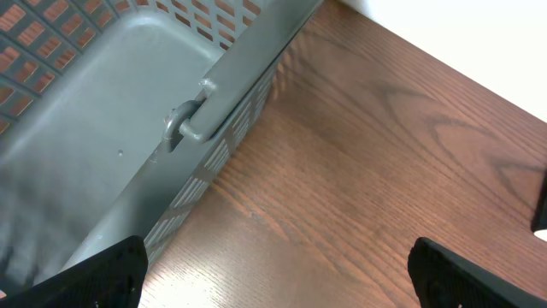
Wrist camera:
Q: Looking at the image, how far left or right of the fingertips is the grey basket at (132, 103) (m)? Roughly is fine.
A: 0.20 meters left
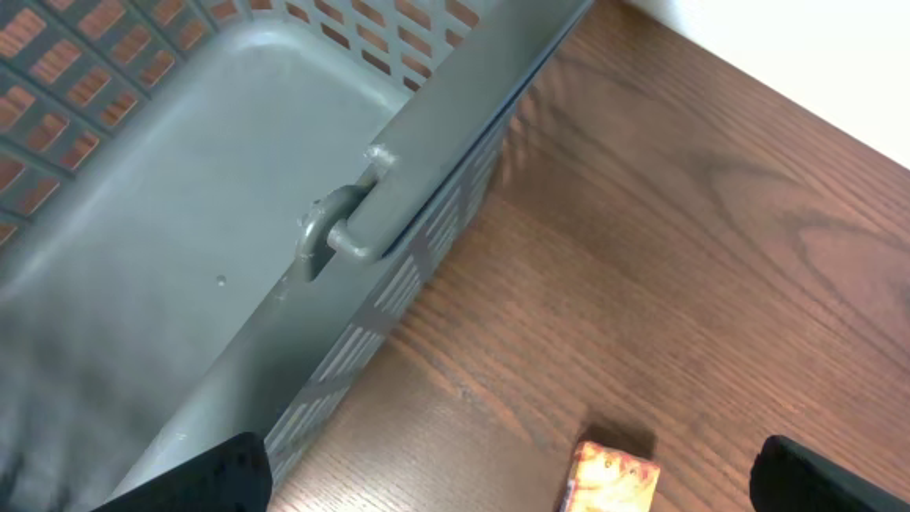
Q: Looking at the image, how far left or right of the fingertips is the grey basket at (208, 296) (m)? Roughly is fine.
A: 0.21 meters left
